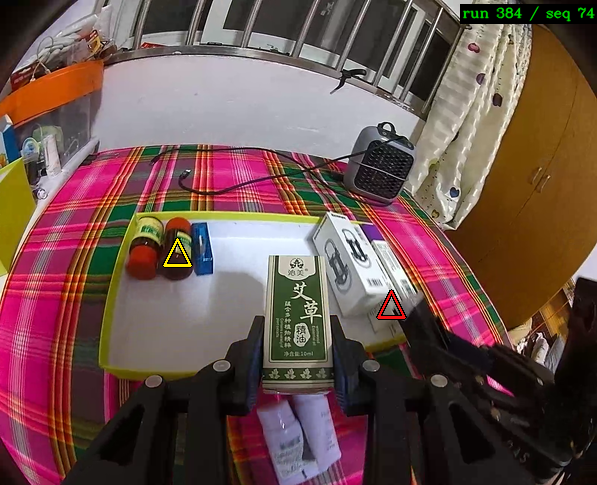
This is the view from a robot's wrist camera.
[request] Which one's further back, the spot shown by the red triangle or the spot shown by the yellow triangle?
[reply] The spot shown by the red triangle
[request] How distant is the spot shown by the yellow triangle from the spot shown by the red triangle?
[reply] 193mm
